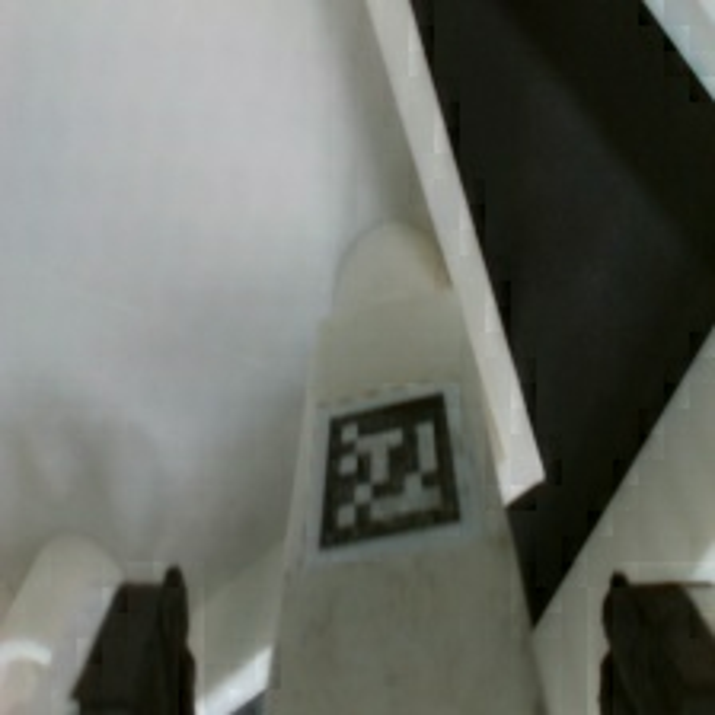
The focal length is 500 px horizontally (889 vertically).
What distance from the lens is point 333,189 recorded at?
12.9 centimetres

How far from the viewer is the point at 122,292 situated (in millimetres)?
138

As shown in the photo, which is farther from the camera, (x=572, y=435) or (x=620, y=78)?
(x=572, y=435)

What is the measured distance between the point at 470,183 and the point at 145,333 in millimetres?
92

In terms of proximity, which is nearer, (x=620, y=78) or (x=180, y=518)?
(x=620, y=78)

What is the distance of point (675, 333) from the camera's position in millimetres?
139

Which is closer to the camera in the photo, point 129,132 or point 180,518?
point 129,132

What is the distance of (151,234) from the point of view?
0.134 meters

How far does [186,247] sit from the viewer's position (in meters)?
0.135

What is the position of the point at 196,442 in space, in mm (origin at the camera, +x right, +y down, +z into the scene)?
(-49, 15, 149)

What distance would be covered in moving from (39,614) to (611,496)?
0.173 meters

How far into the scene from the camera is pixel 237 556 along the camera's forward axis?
160mm

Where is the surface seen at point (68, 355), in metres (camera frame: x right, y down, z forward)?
(-0.083, 0.001, 0.143)

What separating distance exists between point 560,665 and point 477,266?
77mm

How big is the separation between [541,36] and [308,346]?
0.238 feet

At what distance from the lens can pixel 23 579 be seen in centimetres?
16.3

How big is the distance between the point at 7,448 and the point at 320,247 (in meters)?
0.102

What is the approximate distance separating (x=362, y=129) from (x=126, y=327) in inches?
2.87

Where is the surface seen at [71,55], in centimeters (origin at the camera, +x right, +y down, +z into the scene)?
(-7.1, -4.0, 12.3)

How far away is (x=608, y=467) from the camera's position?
0.492 ft

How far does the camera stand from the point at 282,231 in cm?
13.2
